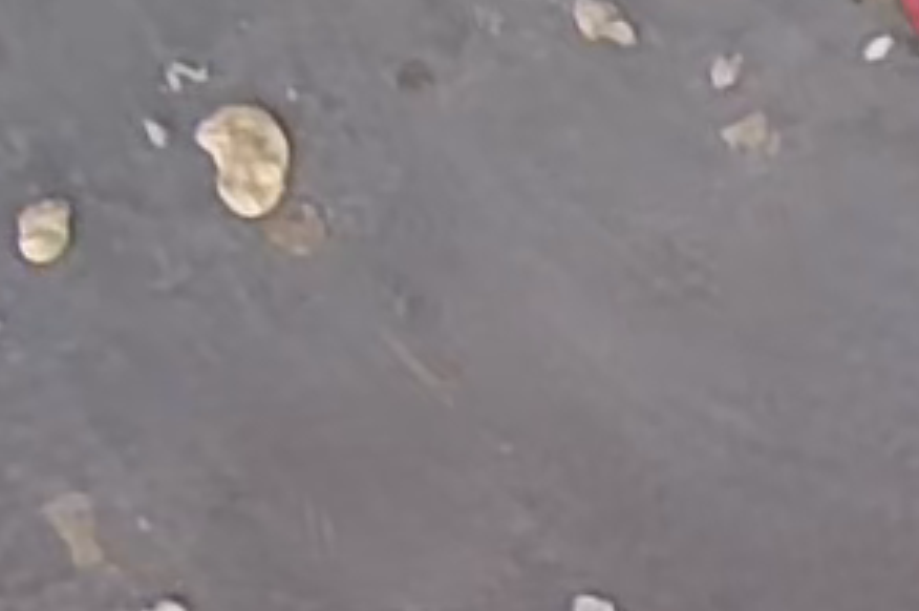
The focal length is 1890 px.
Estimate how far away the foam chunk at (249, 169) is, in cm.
51.2
